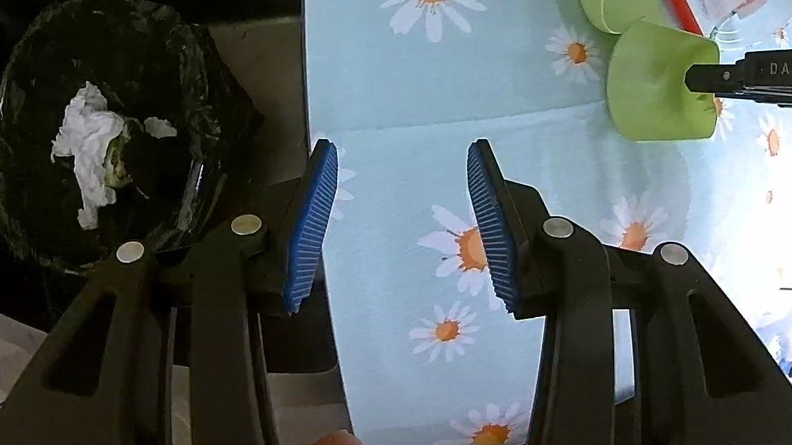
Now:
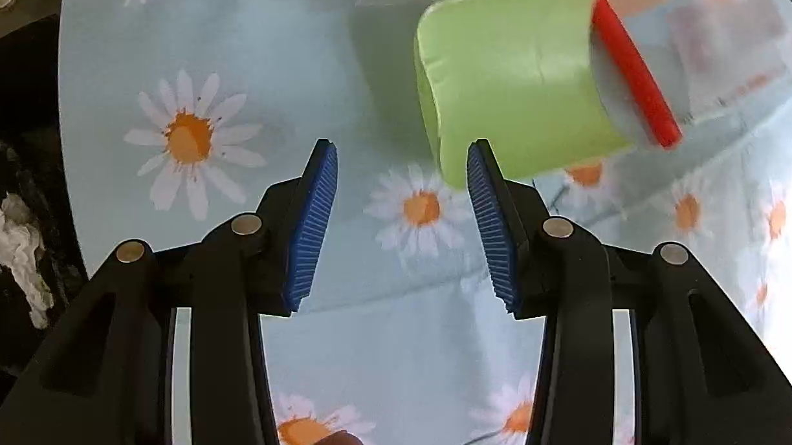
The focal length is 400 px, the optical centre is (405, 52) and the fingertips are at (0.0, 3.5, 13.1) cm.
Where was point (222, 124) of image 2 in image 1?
out of view
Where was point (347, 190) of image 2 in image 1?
[536, 32]
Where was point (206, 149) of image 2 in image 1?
out of view
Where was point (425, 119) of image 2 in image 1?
out of view
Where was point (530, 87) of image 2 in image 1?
out of view
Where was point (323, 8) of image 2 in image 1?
out of view
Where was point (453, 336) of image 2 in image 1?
[594, 147]
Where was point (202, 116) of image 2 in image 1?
out of view
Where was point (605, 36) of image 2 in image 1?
out of view
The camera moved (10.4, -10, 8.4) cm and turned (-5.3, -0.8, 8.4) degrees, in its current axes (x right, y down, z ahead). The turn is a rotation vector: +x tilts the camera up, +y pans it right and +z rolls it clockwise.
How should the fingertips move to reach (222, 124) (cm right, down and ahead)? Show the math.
Same point in image 1: out of view, so can't triangulate
Depth ≈ 15.3 cm
Right of the camera ≈ -7.6 cm
Down from the camera ≈ 3.0 cm
From the fingertips = (right, down, depth) - fingertips = (-7.6, 3.0, 15.3) - (0.0, 3.5, 13.1) = (-7.6, -0.5, 2.2) cm
Between the fingers? no
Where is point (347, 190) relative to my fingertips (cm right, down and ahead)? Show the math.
Same point in image 1: (536, 32)
Lens distortion: small
With the camera's turn undone = (536, 32) rotated by (5.3, 0.8, -8.4) degrees = (537, -25)
Disparity in y = -25 - 190 = -215 px
Pixels from centre = -25 - 52 = -77 px
Depth = (focal length * move down - pixels from centre * move ahead) / disparity = (400 * (-10) - (-77) * 8.4) / (-215) = (-4000 - (-646.8)) / (-215) = -3353.2 / (-215) = 15.6 cm
Right of the camera ≈ -2.4 cm
Down from the camera ≈ 5.7 cm
From the fingertips = (right, down, depth) - fingertips = (-2.4, 5.7, 15.6) - (0.0, 3.5, 13.1) = (-2.4, 2.2, 2.5) cm
Between the fingers? no
